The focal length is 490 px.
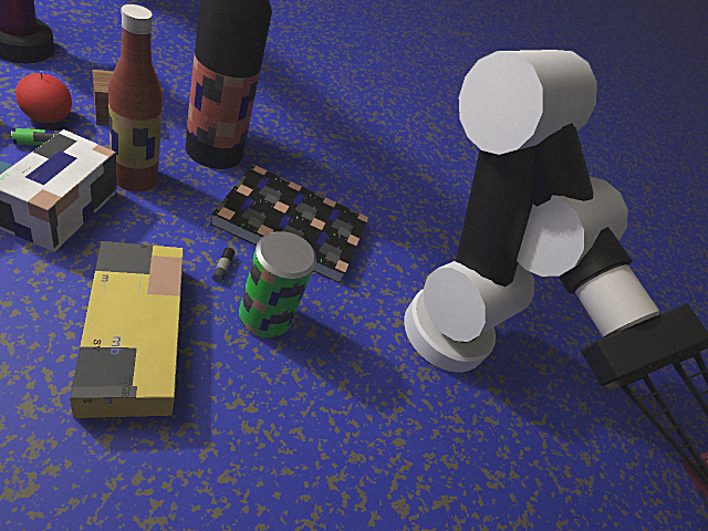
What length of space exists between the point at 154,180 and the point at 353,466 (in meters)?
0.457

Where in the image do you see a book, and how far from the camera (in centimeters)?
(293, 212), 71.6 centimeters

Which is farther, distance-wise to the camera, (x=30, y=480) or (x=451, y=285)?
(x=451, y=285)

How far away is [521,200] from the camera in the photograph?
520 mm

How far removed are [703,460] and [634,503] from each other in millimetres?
189

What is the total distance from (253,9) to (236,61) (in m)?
0.067

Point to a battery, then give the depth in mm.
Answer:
[224,264], 622 mm

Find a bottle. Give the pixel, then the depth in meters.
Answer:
(135,104), 0.576 meters

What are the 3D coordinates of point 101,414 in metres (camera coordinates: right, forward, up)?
(-0.239, 0.468, -0.141)

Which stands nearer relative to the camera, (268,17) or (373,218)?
(268,17)

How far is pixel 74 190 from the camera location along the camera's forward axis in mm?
559

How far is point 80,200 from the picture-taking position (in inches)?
22.81

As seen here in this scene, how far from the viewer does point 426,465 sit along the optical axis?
0.551 m

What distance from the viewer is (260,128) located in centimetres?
85.7

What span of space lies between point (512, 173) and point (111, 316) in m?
0.432

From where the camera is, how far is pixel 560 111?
1.511 feet

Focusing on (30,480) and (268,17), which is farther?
(268,17)

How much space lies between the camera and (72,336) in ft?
1.690

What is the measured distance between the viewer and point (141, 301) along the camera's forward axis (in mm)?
520

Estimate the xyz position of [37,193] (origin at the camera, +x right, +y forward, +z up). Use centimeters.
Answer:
(-34.2, 53.4, 7.8)

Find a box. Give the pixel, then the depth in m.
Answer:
(129, 333), 0.493 m
